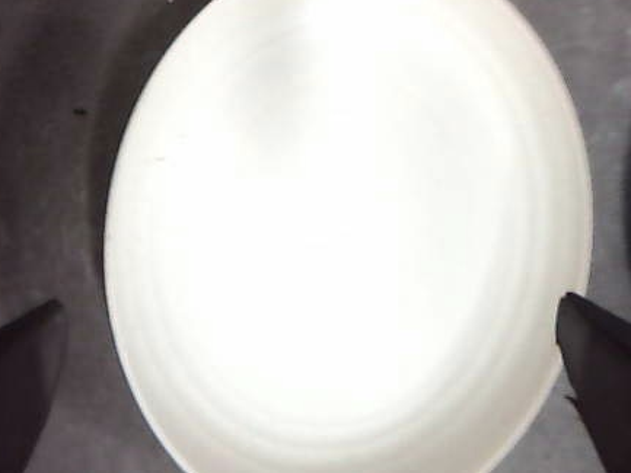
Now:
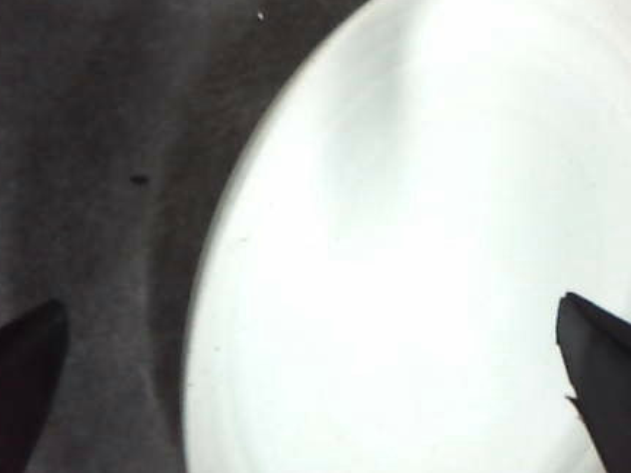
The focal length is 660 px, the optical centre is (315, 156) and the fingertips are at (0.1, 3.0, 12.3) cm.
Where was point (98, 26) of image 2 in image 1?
[51, 1]
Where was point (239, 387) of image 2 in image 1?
[157, 269]
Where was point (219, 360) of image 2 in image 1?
[140, 247]
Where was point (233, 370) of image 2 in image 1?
[153, 257]
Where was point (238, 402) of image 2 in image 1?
[156, 280]
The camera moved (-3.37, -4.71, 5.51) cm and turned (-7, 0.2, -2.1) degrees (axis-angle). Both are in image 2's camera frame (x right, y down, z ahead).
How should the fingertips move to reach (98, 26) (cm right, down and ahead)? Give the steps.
Match in image 1: (51, 1)
Lens distortion: small
With the camera's turn undone = (51, 1) rotated by (7, -0.2, 2.1) degrees = (46, -98)
Parallax in y = -98 − 26 = -124 px
Pixels from centre = -98 − 156 = -254 px
Depth = (focal length × move down − pixels from centre × move ahead) ÷ parallax = (660 × (-4.71) − (-254) × 5.51) ÷ (-124) = (-3108.6 − (-1399.54)) ÷ (-124) = -1709.06 ÷ (-124) = 13.8 cm
Right of the camera = (x − centre x) × depth ÷ focal length = (98 − 315) × 13.8 ÷ 660 = -4.5 cm
Down from the camera = (y − centre y) × depth ÷ focal length = (26 − 156) × 13.8 ÷ 660 = -2.7 cm
Offset = (right, down, depth) − fingertips = (-4.5, -2.7, 13.8) − (0.1, 3.0, 12.3) = (-4.6, -5.7, 1.5) cm
Between the fingers? no
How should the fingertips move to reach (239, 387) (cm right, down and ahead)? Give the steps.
Match in image 1: (157, 269)
Lens distortion: small
With the camera's turn undone = (157, 269) rotated by (7, -0.2, 2.1) degrees = (154, 182)
Parallax in y = 182 − 387 = -205 px
Pixels from centre = 182 − 156 = 26 px
Depth = (focal length × move down − pixels from centre × move ahead) ÷ parallax = (660 × (-4.71) − 26 × 5.51) ÷ (-205) = (-3108.6 − 143.26) ÷ (-205) = -3251.86 ÷ (-205) = 15.9 cm
Right of the camera = (x − centre x) × depth ÷ focal length = (239 − 315) × 15.9 ÷ 660 = -1.8 cm
Down from the camera = (y − centre y) × depth ÷ focal length = (387 − 156) × 15.9 ÷ 660 = 5.6 cm
Offset = (right, down, depth) − fingertips = (-1.8, 5.6, 15.9) − (0.1, 3.0, 12.3) = (-1.9, 2.6, 3.6) cm
Between the fingers? no
